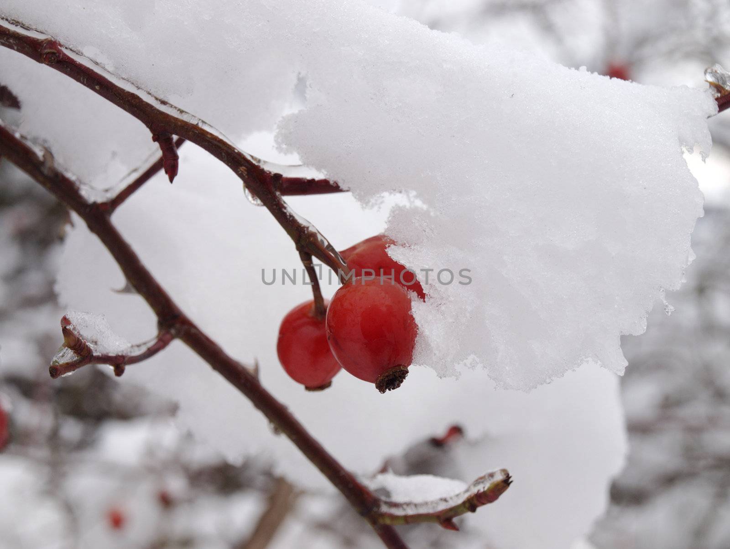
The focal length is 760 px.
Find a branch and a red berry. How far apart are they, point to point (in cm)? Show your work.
Branch: pixel (448, 504), depth: about 9.7 cm
Red berry: pixel (372, 331), depth: about 8.1 cm
Offset in the image plane: about 2.5 cm
Depth offset = 9.7 - 8.1 = 1.6 cm
Distance = sqrt(offset in the image plane^2 + depth offset^2) = sqrt(2.5^2 + 1.6^2) = 3.0 cm
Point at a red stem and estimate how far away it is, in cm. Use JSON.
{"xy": [112, 359], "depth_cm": 9.3}
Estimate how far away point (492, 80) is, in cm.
8.4
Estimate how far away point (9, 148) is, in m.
0.11
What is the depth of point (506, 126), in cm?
8.2
